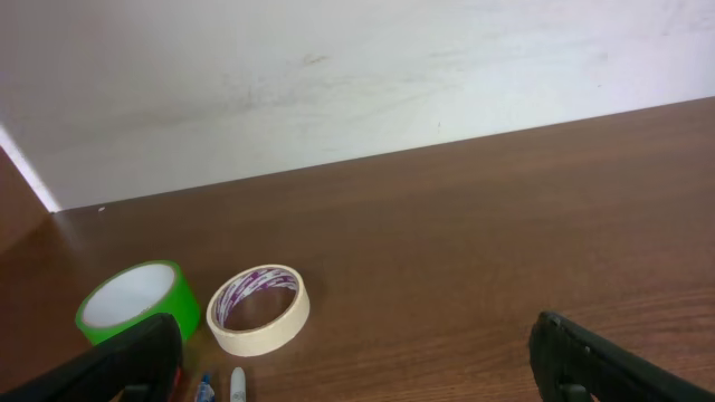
(1) Which side of the green tape roll seen at (148, 290) would you tap to send it away from the middle of the picture, right or left? Answer in JSON.
Solution: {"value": "right"}
(2) Relative to the green tape roll seen at (148, 290), is steering to the left a move away from or toward it? Answer in JSON.
Solution: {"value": "toward"}
(3) In the camera's view, which direction should the gripper travel to get farther from the whitish tape roll seen at (251, 342), right or left? Answer in JSON.
Solution: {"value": "right"}
